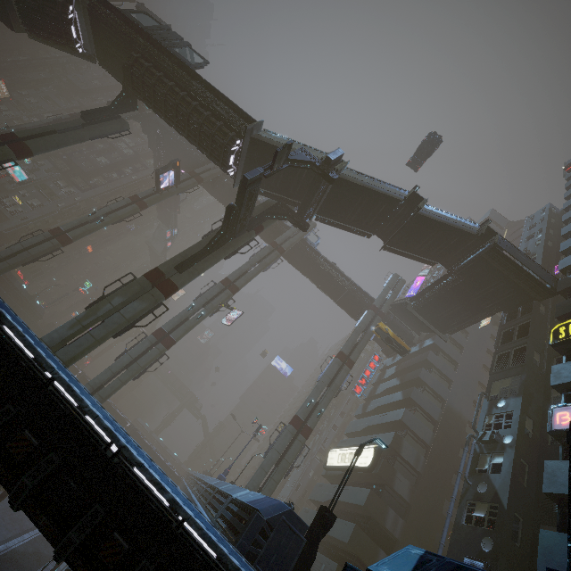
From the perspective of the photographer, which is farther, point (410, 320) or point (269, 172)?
point (410, 320)

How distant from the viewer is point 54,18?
23.6 m

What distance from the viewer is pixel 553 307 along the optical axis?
24.9 meters

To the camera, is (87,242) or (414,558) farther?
(87,242)

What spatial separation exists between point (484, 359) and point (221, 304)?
35.3 meters

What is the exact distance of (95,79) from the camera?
2793 inches

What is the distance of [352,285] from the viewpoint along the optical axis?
1610 inches

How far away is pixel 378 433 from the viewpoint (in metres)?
34.3

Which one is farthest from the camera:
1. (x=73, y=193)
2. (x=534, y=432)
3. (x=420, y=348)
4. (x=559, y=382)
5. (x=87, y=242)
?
(x=87, y=242)

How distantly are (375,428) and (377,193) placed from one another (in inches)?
1077

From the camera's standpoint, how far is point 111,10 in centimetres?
2305

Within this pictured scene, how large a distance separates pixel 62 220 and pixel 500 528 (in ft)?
232

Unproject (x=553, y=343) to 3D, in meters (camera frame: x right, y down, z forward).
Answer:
(16.26, 3.54, 17.31)

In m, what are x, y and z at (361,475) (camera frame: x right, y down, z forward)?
(7.81, 19.49, 29.22)

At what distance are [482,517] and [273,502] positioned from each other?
41.2 ft

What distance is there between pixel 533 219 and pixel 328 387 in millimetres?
36097

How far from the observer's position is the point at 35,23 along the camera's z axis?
943 inches

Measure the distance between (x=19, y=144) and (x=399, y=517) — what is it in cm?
4283

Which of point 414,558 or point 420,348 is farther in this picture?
point 420,348

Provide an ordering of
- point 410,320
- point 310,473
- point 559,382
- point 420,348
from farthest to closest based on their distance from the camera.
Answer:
point 310,473 → point 420,348 → point 410,320 → point 559,382

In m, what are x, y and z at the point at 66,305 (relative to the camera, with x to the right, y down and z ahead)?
(-55.86, 5.12, 72.81)

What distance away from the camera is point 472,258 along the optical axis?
25.3 metres

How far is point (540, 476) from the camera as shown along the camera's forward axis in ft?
52.0
